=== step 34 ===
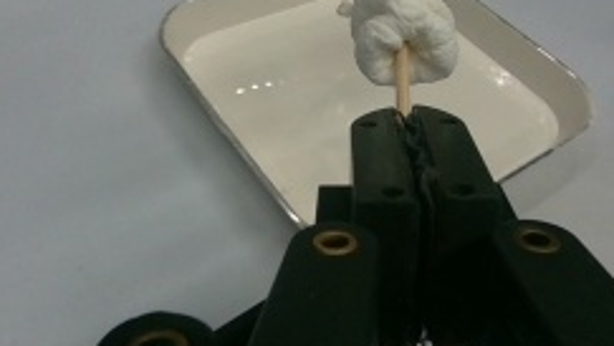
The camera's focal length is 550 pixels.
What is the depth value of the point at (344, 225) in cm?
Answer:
I'd estimate 7.3 centimeters.
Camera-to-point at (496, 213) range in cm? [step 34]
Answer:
Somewhere near 7.5 centimeters.
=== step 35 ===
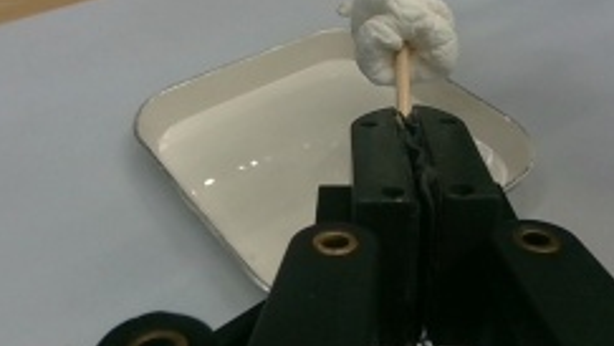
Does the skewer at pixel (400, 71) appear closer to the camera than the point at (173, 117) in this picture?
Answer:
yep
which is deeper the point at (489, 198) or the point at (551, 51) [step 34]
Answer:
It would be the point at (551, 51).
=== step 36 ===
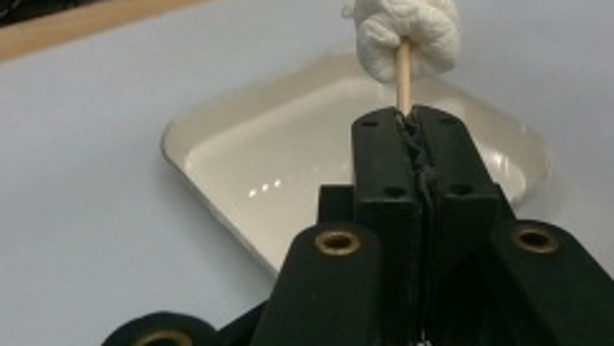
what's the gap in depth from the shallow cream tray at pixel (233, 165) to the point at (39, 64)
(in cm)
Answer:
About 8.5 centimeters further away.
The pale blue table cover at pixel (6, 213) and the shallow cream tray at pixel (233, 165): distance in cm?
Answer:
About 10.6 centimeters, straight-line.
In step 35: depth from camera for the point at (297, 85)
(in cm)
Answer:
Depth: 31.6 centimeters.
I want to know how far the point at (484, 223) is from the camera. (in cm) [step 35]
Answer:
7.5 centimeters or so.
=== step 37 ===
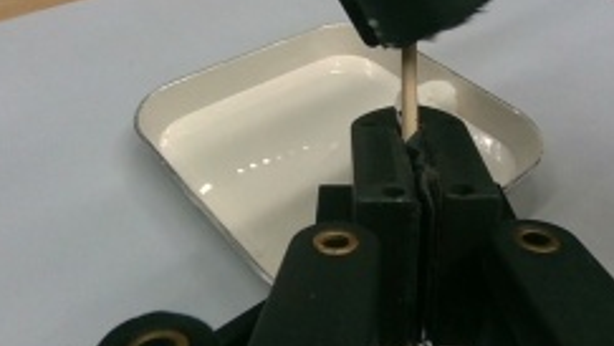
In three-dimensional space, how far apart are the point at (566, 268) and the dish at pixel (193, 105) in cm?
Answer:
I'd say 24.2 centimeters.
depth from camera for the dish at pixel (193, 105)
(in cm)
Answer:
About 28.5 centimeters from the camera.
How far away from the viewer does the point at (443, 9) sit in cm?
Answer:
Its depth is about 7.9 centimeters.
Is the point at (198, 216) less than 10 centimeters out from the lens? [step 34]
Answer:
nope
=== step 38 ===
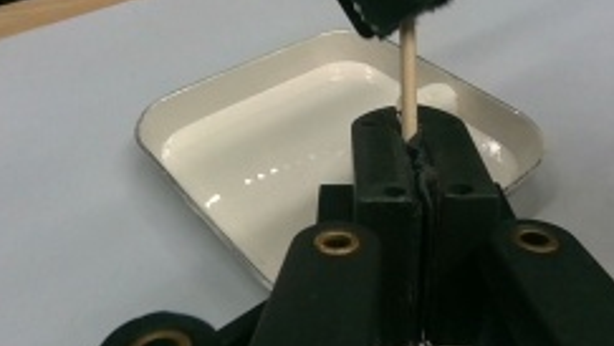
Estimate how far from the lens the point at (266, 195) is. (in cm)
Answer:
The depth is 25.0 centimeters.
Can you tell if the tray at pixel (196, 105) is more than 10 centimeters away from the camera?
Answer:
yep
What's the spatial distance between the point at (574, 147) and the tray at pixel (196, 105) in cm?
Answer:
Approximately 19.5 centimeters.
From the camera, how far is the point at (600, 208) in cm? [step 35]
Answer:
Somewhere near 24.8 centimeters.
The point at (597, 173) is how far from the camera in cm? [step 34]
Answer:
About 22.8 centimeters from the camera.
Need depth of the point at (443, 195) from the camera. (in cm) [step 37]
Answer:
Depth: 7.5 centimeters.
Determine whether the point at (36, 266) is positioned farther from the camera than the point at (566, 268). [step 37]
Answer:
yep
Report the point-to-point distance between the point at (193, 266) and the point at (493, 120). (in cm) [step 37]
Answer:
Looks like 15.8 centimeters.
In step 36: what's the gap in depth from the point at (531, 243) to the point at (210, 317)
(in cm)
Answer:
Estimated 14.7 centimeters.
